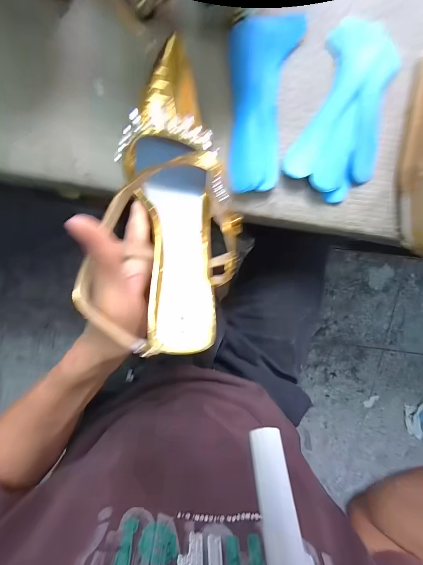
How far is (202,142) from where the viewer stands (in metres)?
0.225

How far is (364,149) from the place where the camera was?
0.874 feet

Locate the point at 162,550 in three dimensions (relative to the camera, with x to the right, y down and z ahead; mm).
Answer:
(-32, 177, 168)

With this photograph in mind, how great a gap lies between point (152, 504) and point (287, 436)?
19.8 cm

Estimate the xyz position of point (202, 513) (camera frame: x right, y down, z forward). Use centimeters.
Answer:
(-0.7, 18.2, 20.1)

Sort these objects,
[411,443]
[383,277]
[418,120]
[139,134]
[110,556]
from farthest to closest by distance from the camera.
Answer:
[411,443], [383,277], [418,120], [139,134], [110,556]

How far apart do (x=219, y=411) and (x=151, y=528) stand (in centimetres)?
13.8

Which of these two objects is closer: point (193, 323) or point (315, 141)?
point (193, 323)

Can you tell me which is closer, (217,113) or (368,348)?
(217,113)

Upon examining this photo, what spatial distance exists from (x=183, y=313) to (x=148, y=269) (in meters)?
0.047

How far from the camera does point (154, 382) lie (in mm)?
342

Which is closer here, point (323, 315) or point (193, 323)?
point (193, 323)

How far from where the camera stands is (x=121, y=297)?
0.176m

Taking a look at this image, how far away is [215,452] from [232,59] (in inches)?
15.33

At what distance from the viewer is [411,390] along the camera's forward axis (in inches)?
42.95

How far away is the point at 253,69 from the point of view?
0.813 ft

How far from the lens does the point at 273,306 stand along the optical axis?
39.6 cm

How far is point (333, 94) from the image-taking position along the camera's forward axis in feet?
0.856

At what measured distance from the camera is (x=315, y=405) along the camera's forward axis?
1.100m

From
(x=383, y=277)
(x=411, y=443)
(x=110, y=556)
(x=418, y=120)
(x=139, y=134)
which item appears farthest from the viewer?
(x=411, y=443)

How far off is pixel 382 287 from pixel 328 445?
0.714 metres

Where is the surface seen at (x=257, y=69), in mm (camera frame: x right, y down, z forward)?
(45, -207, 248)

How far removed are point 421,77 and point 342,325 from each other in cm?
91.2
